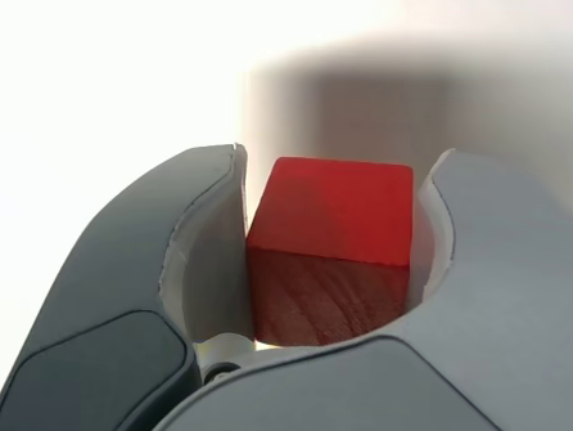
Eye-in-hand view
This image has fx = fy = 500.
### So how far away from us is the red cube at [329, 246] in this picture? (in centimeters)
11.0 cm

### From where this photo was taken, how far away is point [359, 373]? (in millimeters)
61 mm

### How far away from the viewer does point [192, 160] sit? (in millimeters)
105 mm

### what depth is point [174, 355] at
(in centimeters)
6.8 cm

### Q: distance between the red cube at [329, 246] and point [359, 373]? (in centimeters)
5.1 cm

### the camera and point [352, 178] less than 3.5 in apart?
no

